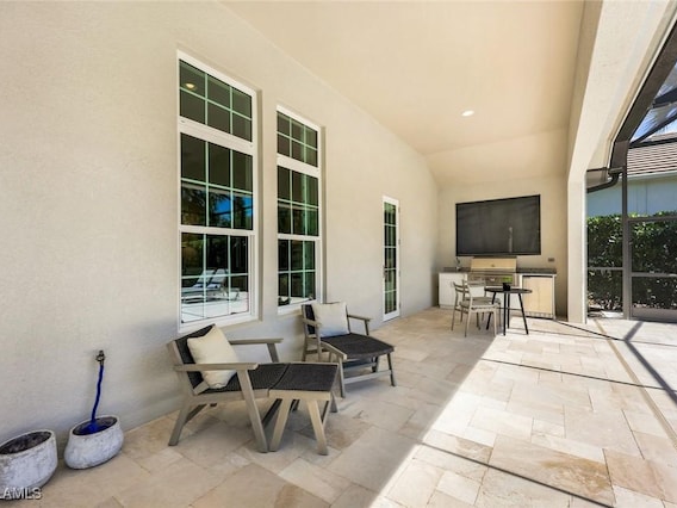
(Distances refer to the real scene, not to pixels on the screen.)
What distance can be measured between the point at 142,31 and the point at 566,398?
4.64 meters

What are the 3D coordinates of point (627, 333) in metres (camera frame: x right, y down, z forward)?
(4.72, 1.29, 5.06)

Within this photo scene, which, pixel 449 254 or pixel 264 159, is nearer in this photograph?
pixel 264 159

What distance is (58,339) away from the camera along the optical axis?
2.00 m

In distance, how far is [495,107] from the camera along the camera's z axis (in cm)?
481

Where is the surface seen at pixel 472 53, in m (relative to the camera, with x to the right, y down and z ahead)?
(1.49, -2.22, 3.46)

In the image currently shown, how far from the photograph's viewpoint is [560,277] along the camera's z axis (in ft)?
22.0

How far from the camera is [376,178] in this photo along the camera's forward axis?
17.7 ft

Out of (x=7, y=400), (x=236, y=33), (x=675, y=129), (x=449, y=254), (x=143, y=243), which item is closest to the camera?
(x=7, y=400)

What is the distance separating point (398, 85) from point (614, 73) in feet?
7.59

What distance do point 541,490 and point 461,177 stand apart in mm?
6926

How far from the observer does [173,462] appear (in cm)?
197

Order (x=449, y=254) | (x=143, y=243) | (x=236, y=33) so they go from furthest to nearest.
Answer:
(x=449, y=254) → (x=236, y=33) → (x=143, y=243)

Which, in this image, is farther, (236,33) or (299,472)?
(236,33)

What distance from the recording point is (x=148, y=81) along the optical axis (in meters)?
2.43

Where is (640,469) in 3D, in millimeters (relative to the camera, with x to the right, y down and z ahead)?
(1815, 1291, 1861)

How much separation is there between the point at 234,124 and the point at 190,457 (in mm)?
2883

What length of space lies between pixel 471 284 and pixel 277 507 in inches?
204

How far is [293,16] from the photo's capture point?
299cm

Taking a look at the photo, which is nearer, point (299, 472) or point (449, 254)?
point (299, 472)

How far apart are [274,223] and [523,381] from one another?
308 centimetres

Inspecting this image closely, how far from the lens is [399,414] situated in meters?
2.53

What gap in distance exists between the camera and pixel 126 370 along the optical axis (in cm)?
230
